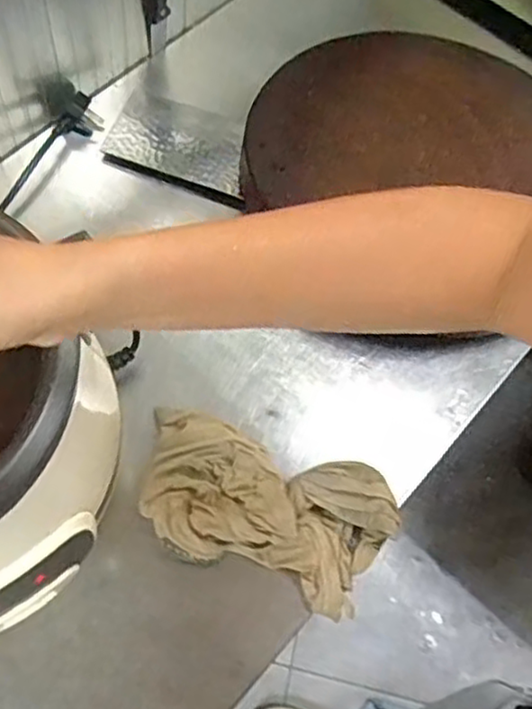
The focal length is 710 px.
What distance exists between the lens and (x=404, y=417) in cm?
64.7

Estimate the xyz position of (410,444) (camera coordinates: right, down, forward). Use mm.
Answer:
(128, 80, 655)

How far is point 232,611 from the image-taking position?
0.555m

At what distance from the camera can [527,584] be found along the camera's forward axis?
4.429 ft

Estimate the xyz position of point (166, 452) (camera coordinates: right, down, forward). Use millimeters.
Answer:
(-82, 80, 584)

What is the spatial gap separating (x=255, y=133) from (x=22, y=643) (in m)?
0.477

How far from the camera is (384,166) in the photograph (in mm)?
702

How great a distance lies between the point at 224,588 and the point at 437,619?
870mm

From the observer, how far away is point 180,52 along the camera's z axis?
0.787 meters

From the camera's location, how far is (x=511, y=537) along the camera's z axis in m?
1.368

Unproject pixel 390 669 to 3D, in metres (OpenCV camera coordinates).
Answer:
(0.210, 0.540, 1.261)

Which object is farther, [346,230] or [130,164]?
[130,164]

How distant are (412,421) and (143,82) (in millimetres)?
454

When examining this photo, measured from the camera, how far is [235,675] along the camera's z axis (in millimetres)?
533

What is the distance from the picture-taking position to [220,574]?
56.5 centimetres

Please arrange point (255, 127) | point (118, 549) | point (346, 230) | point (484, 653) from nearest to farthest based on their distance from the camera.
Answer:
1. point (346, 230)
2. point (118, 549)
3. point (255, 127)
4. point (484, 653)

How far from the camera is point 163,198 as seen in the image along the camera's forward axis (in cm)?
69.1

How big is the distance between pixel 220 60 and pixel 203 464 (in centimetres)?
47.6

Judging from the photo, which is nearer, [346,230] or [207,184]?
[346,230]

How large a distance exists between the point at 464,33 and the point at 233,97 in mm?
295

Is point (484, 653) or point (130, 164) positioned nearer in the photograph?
point (130, 164)

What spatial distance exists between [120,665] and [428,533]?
0.931 m

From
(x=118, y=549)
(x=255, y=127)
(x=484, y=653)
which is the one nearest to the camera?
(x=118, y=549)
